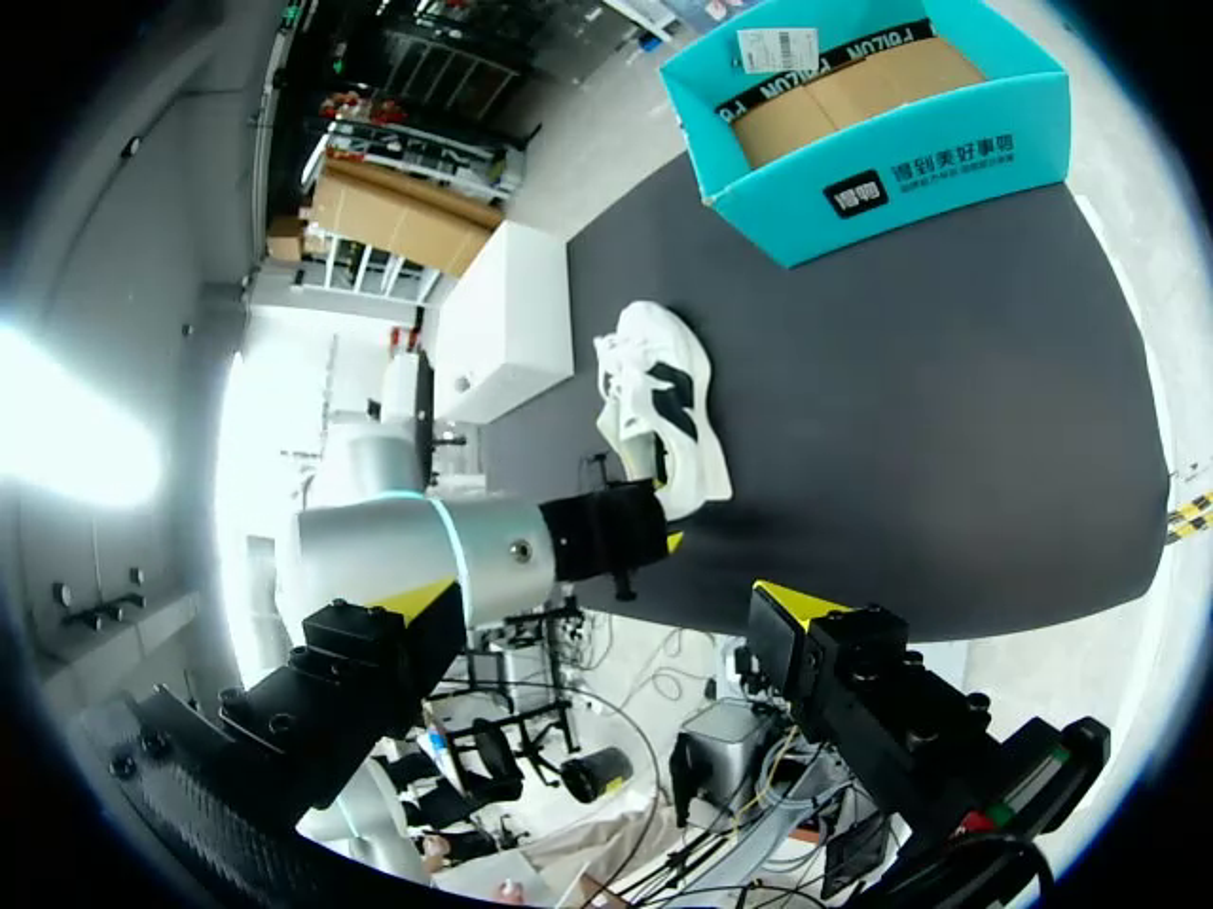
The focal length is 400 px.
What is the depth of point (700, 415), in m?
0.458
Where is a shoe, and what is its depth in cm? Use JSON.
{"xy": [654, 368], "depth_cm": 45.7}
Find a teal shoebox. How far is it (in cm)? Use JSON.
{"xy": [802, 209], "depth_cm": 29.1}
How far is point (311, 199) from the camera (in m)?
2.886
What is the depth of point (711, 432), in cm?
45.7
